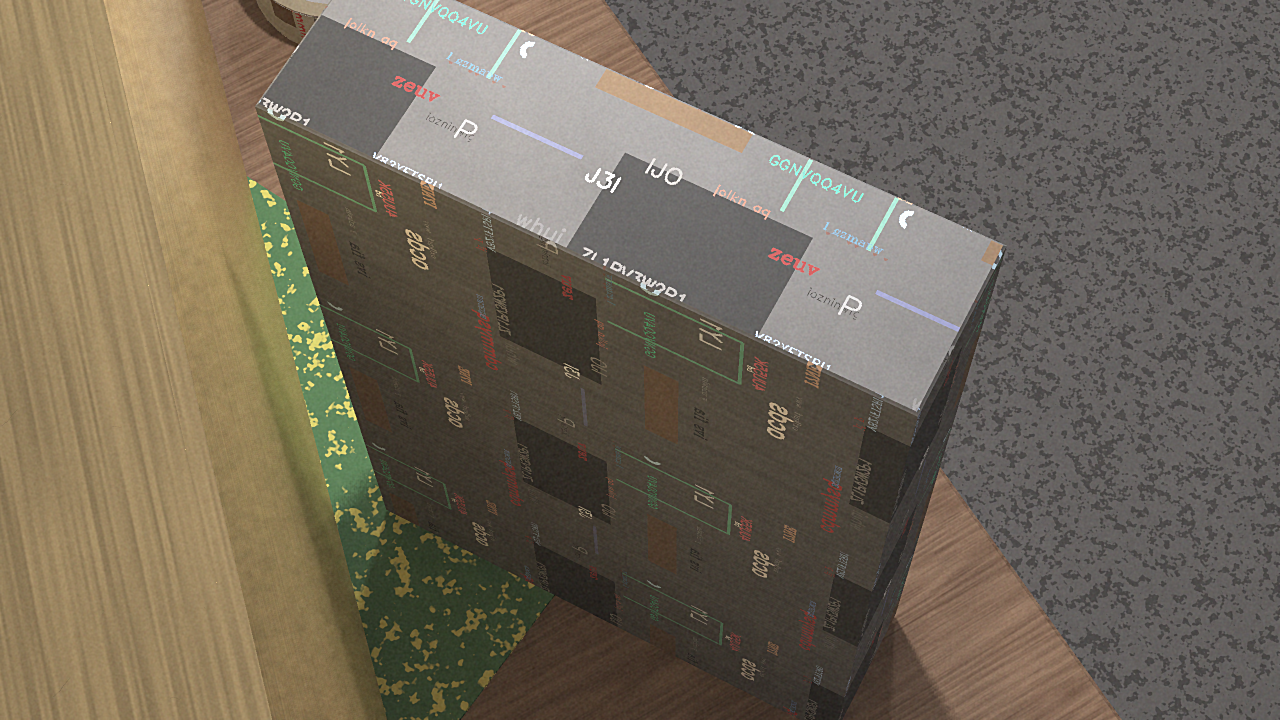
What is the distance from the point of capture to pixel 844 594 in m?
0.655

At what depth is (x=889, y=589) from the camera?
0.712 meters

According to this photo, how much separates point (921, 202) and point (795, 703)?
868mm

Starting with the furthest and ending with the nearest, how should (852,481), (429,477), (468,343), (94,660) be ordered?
1. (429,477)
2. (468,343)
3. (852,481)
4. (94,660)

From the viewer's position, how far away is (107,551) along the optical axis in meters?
0.380

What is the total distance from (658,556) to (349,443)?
0.179 meters

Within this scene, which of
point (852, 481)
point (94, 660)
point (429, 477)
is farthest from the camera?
point (429, 477)

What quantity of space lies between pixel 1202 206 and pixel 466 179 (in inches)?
44.83

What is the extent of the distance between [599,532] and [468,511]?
0.073 m

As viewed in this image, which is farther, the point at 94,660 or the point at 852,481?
the point at 852,481

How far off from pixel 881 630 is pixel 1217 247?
892mm

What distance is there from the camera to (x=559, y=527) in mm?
739

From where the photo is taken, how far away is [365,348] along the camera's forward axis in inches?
26.87

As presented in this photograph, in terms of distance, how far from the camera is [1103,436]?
1512 millimetres

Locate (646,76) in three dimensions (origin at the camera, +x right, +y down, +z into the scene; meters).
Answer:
(0.003, -0.121, 0.915)

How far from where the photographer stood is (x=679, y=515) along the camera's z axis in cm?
66.9

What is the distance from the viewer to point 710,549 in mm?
681

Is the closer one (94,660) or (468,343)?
(94,660)

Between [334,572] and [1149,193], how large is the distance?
102.7 centimetres

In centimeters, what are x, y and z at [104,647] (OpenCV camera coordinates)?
(-9.3, 5.0, 37.2)

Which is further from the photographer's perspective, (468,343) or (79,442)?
(468,343)

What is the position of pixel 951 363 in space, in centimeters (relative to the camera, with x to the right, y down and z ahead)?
(8.0, 0.1, 54.6)

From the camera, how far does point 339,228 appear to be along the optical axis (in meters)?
0.607
